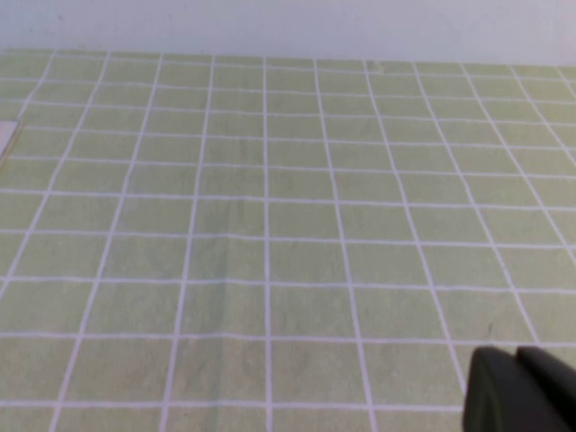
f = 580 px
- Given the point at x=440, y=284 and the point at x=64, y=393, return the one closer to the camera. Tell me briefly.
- Going with the point at x=64, y=393.
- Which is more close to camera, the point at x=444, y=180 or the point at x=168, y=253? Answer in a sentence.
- The point at x=168, y=253 is closer to the camera.
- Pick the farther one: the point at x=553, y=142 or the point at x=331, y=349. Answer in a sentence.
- It's the point at x=553, y=142.
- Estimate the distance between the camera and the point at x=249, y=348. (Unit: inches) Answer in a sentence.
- Its depth is about 10.9 in.
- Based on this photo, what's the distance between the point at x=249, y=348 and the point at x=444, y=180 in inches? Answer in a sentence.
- It's about 7.7 in.
